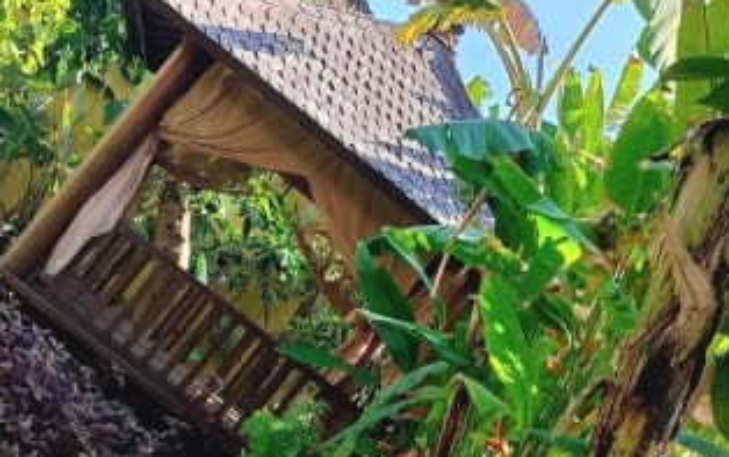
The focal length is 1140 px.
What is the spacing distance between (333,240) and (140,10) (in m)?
1.65

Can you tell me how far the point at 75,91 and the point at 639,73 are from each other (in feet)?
27.2

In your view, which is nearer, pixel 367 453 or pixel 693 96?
pixel 693 96

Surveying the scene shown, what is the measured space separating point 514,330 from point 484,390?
0.13 meters

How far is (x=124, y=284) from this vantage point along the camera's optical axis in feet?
20.5

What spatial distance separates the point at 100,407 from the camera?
17.0 ft

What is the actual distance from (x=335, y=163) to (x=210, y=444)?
157 centimetres

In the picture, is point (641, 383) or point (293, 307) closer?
point (641, 383)

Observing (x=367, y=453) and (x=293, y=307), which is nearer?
(x=367, y=453)

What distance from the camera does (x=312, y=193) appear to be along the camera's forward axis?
5916mm

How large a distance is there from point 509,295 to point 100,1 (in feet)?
25.7

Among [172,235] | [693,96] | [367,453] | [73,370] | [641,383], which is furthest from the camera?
[172,235]

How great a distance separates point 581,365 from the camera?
217 centimetres

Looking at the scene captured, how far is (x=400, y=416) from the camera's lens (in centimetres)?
315

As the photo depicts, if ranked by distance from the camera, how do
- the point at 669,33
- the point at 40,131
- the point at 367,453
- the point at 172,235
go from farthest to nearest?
the point at 40,131, the point at 172,235, the point at 367,453, the point at 669,33

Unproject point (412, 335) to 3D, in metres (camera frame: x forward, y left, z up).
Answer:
(2.85, -0.12, -0.27)

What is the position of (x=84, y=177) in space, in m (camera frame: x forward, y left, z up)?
(6.19, 1.49, 0.27)

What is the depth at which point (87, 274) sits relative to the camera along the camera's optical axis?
247 inches

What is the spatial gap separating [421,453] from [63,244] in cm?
382

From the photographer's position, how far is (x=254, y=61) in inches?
227

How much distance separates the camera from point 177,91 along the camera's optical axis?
240 inches

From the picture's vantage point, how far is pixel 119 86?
12099mm

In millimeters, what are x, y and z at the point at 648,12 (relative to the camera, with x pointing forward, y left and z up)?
(2202, -553, 420)
